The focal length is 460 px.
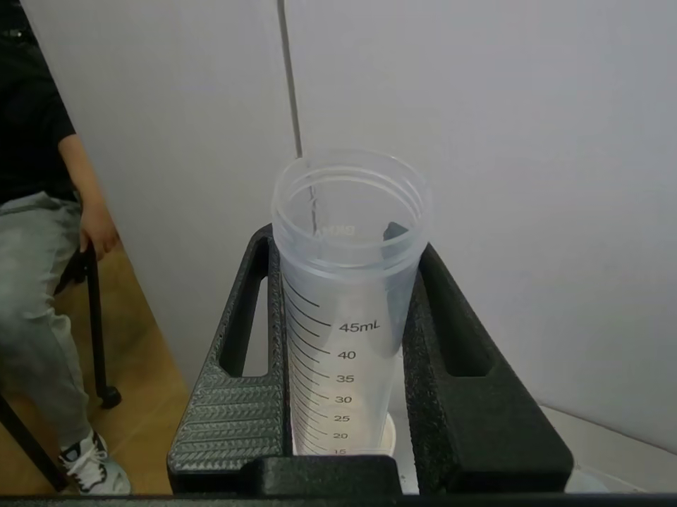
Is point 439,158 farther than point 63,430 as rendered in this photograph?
No

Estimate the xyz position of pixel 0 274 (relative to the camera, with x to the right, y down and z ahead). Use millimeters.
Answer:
(-788, 49, 991)

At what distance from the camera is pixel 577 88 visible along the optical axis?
0.998ft

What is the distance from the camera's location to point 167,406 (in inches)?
56.90

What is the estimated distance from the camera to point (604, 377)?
426 millimetres

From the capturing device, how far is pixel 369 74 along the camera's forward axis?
36.9cm

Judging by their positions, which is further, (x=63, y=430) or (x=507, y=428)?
(x=63, y=430)

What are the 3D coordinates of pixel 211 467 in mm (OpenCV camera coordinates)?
(-18, 31, 64)

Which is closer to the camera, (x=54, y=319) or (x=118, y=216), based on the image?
(x=118, y=216)

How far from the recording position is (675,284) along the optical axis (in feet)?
1.150

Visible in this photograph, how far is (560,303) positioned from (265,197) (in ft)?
1.040

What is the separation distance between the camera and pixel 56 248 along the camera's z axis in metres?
1.179

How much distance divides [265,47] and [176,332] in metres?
0.681

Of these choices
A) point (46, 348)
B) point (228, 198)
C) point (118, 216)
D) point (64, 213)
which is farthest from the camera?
point (64, 213)

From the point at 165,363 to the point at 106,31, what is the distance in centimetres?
131.8

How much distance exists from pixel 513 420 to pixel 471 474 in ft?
0.039

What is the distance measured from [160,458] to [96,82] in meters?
1.131

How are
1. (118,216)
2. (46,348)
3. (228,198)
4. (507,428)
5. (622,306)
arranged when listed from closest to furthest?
(507,428) → (622,306) → (228,198) → (118,216) → (46,348)

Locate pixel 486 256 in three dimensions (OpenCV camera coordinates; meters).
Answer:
(0.131, 0.003, 0.416)

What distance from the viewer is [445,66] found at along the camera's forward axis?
0.336 meters

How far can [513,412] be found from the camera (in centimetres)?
7.3

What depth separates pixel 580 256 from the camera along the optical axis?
0.373 m

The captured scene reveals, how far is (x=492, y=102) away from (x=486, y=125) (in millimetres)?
18
